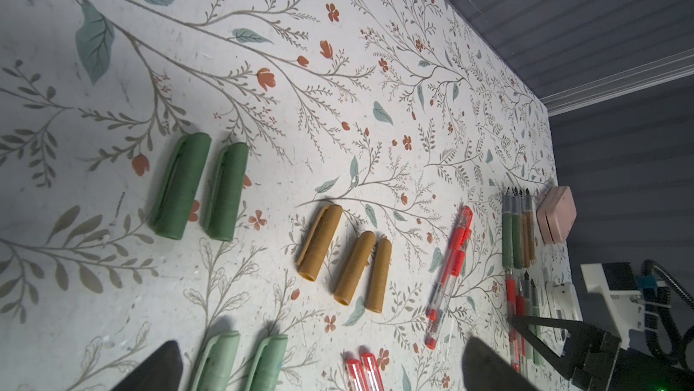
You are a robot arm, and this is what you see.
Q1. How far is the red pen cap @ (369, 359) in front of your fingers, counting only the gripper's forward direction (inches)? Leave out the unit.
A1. 3.2

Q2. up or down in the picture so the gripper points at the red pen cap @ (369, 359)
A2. down

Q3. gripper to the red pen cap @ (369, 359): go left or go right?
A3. right

